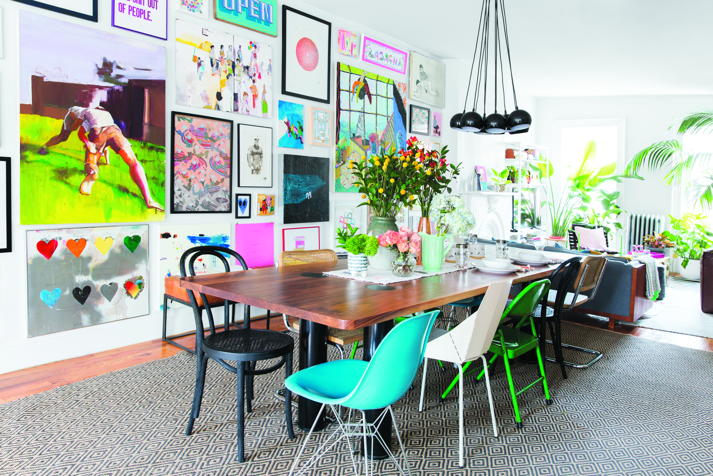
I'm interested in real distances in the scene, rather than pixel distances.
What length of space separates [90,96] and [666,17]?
515cm

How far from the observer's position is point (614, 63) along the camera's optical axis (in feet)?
21.1

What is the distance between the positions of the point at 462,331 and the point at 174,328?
269 cm

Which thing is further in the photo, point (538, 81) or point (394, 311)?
point (538, 81)

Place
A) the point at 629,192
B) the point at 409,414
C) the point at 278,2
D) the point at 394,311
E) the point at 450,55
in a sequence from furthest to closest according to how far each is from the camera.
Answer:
the point at 629,192 > the point at 450,55 > the point at 278,2 > the point at 409,414 > the point at 394,311

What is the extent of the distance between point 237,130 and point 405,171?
2057 mm

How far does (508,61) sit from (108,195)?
5.49 metres

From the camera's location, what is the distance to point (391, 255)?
283 centimetres

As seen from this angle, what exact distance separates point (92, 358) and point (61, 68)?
2.01 metres

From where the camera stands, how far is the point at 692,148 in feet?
26.2

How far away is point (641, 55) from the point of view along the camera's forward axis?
19.7 feet

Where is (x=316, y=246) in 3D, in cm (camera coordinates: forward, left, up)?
(513, 42, -9)

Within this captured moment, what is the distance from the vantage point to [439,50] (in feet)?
20.8

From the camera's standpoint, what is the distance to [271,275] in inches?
106

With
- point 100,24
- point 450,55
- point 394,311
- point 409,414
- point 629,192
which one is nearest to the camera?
point 394,311

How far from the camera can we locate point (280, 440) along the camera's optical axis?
2375 mm

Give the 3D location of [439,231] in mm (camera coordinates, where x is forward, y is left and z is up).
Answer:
(2930, -493, 39)

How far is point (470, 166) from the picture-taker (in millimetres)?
7164

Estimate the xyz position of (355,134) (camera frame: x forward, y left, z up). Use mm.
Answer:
(5445, 8, 1146)

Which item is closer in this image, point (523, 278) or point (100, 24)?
point (523, 278)

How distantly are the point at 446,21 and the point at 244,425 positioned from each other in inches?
178

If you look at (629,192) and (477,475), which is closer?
(477,475)

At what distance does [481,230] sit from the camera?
7.29 m
